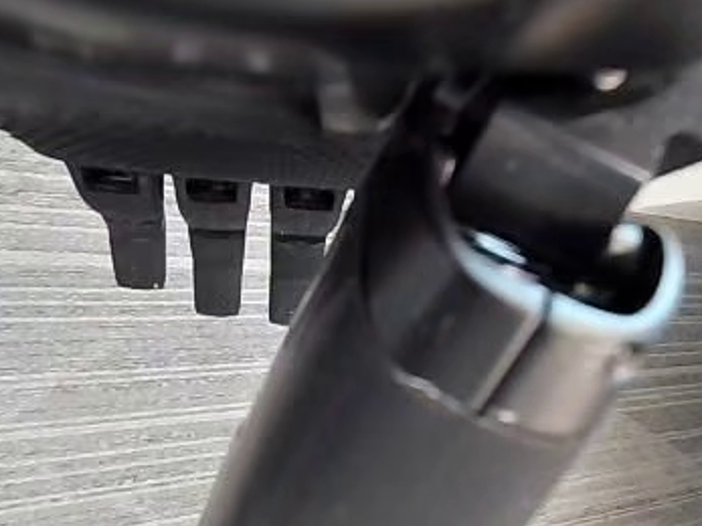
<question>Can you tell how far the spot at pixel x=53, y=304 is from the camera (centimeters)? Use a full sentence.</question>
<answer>The distance from the camera to the spot at pixel x=53, y=304 is 49.7 centimeters.</answer>
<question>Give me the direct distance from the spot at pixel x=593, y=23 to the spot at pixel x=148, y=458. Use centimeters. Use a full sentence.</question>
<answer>A straight line from the spot at pixel x=593, y=23 to the spot at pixel x=148, y=458 would be 55.1 centimeters long.</answer>
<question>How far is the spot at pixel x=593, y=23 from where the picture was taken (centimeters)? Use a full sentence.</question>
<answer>The z-distance from the camera to the spot at pixel x=593, y=23 is 4.8 centimeters.</answer>
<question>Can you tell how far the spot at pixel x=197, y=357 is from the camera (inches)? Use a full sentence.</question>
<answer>In this image, the depth of the spot at pixel x=197, y=357 is roughly 21.6 inches.</answer>
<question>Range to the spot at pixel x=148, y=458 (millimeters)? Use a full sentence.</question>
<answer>From the viewpoint of this photo, the spot at pixel x=148, y=458 is 525 millimeters away.</answer>
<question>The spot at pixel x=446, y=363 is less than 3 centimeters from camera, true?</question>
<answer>no</answer>
